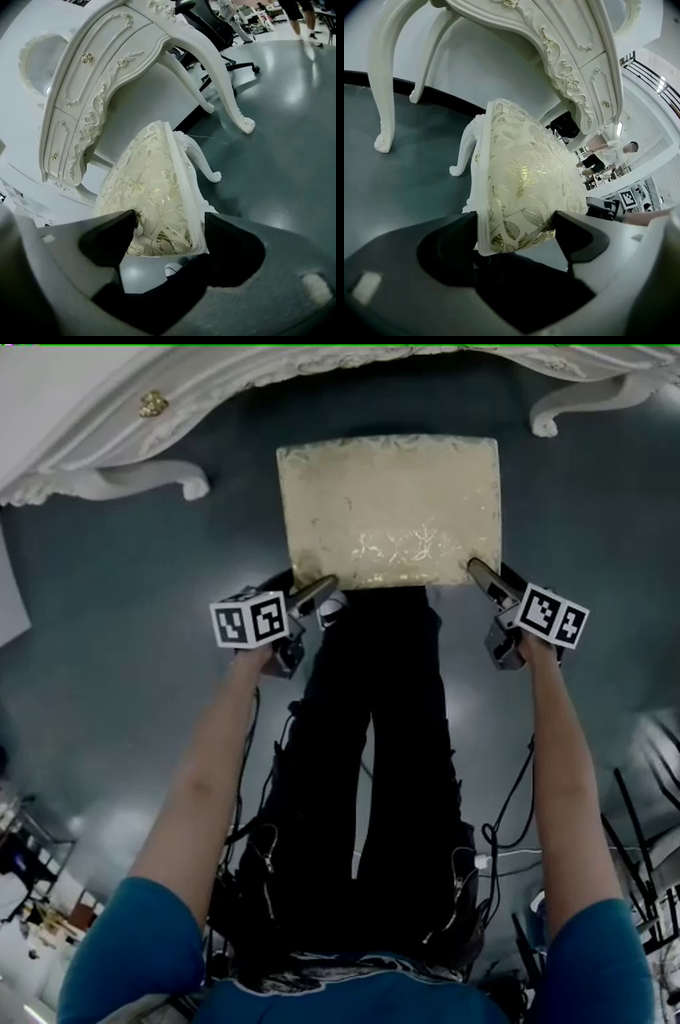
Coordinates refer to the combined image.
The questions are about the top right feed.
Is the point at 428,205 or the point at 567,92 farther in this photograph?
the point at 428,205

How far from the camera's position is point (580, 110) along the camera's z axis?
322 mm

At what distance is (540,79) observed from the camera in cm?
51.4

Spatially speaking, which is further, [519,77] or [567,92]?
[519,77]

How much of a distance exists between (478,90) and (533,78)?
0.368 meters

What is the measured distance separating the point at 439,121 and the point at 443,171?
1.096 ft

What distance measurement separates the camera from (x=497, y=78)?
0.483m

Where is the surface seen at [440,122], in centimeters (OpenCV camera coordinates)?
(-44.2, -27.5, 50.7)

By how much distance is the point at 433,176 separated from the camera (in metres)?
0.386

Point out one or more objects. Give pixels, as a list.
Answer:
- stool [521,183]

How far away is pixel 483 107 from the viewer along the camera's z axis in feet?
2.174

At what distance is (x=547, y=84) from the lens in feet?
1.809

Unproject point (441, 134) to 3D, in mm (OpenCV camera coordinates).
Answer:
(-409, -189, 489)

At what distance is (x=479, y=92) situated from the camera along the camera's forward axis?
54.9 centimetres

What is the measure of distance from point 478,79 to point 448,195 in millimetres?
671

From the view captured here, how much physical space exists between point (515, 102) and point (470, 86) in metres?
0.344

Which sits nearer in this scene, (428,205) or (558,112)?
(428,205)

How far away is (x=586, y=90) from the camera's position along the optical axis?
0.238 m
